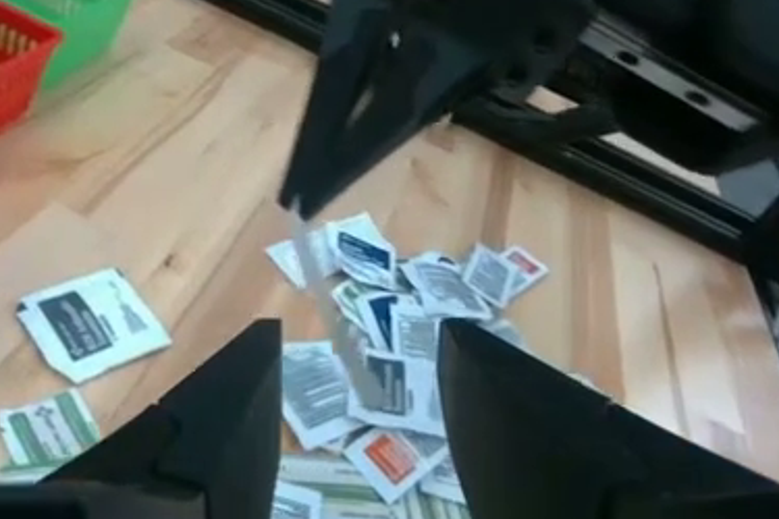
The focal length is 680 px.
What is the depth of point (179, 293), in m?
0.353
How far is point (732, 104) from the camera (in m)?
0.161
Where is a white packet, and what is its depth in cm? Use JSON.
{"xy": [94, 326], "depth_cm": 31.8}
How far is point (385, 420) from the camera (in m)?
0.328
